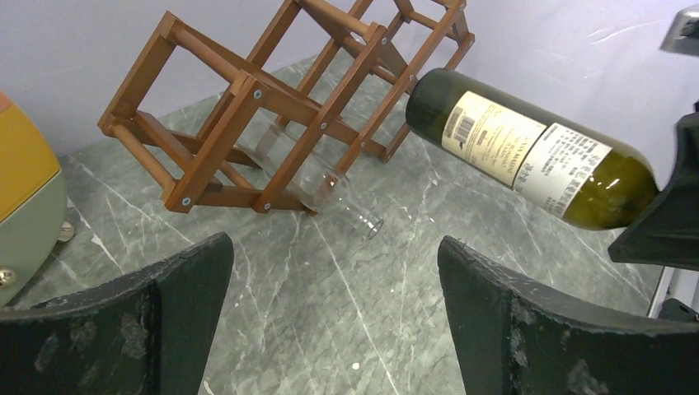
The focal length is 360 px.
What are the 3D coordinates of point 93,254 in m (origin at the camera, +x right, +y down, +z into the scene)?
(-0.297, 0.064, 0.410)

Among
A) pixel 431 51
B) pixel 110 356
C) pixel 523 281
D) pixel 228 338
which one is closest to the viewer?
pixel 110 356

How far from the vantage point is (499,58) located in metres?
0.635

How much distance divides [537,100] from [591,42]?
119 millimetres

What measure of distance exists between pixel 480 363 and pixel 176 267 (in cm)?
9.1

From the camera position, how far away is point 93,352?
0.068m

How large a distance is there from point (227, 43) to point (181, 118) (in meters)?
0.149

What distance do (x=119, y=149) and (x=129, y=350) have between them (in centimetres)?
53.3

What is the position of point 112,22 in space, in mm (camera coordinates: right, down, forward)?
(-305, -229, 455)

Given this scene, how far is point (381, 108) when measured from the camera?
1.467ft

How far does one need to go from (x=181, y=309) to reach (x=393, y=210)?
41.9cm

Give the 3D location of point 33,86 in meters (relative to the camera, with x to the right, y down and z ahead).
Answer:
(-0.387, -0.139, 0.432)

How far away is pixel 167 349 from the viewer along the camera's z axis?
96 millimetres

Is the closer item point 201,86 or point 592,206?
point 592,206

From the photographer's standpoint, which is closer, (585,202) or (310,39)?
(585,202)

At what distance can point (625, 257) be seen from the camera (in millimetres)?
269

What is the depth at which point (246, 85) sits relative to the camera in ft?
0.884

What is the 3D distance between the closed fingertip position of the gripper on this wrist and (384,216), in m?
0.354

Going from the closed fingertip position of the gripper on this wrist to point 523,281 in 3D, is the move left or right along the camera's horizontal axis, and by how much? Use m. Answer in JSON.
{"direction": "right", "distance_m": 0.054}

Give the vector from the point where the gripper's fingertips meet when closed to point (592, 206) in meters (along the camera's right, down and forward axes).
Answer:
(0.188, -0.012, 0.114)

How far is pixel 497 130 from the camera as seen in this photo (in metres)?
0.302

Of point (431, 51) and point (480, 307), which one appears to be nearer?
point (480, 307)

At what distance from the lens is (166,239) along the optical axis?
0.434m

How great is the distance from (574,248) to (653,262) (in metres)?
0.268

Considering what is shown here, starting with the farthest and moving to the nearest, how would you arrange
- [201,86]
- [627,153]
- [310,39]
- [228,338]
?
[310,39], [201,86], [228,338], [627,153]

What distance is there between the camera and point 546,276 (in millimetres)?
468

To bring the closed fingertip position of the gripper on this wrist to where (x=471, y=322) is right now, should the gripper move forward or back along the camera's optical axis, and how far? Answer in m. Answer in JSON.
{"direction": "back", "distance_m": 0.041}
